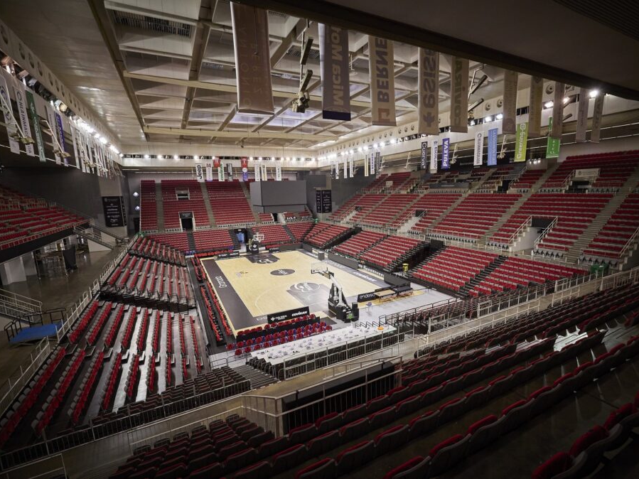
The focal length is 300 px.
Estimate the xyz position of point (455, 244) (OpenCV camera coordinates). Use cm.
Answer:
(907, 35, 1981)

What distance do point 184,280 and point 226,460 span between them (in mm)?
17965

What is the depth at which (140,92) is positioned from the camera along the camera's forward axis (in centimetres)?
1317

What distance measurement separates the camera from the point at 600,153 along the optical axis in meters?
18.8

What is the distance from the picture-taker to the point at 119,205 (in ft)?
80.7

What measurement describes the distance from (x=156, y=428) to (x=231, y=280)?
14.9 meters

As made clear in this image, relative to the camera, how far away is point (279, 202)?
18360 millimetres

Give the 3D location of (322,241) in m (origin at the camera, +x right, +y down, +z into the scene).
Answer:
(0.34, 0.17, 30.05)

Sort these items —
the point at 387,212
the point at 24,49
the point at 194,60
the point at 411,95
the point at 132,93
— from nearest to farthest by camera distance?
the point at 24,49 < the point at 194,60 < the point at 132,93 < the point at 411,95 < the point at 387,212

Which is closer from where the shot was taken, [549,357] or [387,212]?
[549,357]

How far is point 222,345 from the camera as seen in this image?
39.6 feet

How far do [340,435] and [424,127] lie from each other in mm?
6124

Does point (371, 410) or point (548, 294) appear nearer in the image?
point (371, 410)

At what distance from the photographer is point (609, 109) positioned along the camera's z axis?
38.4 feet

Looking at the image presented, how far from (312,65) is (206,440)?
467 inches

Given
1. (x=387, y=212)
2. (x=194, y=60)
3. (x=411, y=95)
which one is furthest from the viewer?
(x=387, y=212)

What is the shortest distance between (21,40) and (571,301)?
1668cm

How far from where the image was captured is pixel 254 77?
525cm

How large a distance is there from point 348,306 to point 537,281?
8768 mm

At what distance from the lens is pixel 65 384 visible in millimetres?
7963

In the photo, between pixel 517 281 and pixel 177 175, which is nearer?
pixel 517 281

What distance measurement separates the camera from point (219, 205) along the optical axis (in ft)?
116

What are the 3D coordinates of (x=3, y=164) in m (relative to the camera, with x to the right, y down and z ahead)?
(-18.52, -4.40, 18.67)
